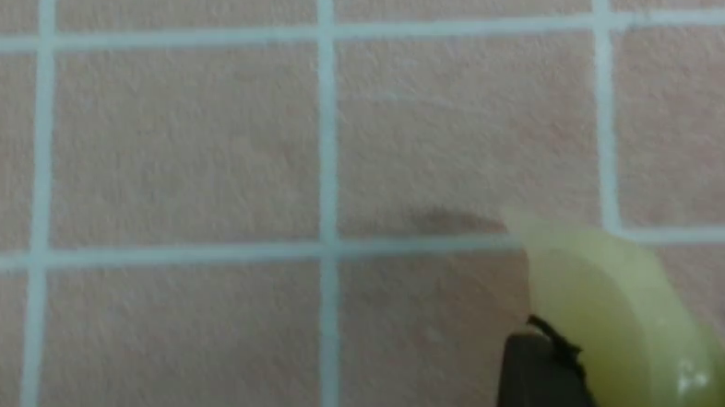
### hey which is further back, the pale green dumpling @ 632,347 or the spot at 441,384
The spot at 441,384 is further.

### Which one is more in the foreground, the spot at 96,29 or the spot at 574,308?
The nearer one is the spot at 574,308.

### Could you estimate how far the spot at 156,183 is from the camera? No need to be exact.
Looks like 147 mm.

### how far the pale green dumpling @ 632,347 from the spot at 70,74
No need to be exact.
About 106 mm, straight-line.

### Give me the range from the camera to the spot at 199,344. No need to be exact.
140 mm or so.

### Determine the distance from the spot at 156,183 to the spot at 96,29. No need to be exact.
Around 32 mm.

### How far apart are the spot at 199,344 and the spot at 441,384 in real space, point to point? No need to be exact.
The distance is about 42 mm.

